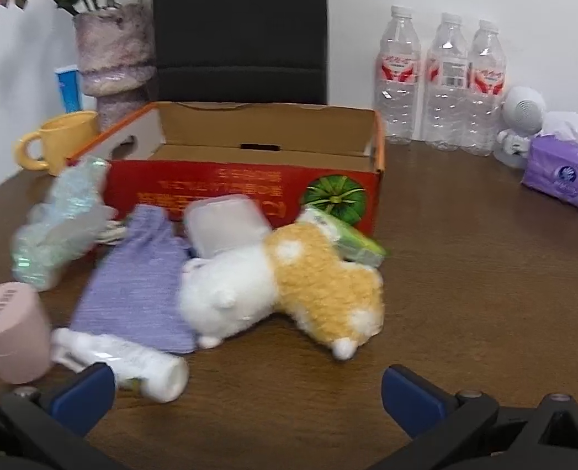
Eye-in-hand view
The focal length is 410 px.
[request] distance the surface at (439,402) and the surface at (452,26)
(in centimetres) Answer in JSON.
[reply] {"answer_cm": 61.8}
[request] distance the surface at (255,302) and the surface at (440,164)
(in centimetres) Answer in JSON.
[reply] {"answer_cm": 42.4}
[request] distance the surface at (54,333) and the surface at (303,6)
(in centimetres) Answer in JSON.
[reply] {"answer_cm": 48.0}
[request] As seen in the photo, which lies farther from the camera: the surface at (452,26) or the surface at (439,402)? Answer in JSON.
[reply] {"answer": "surface at (452,26)"}
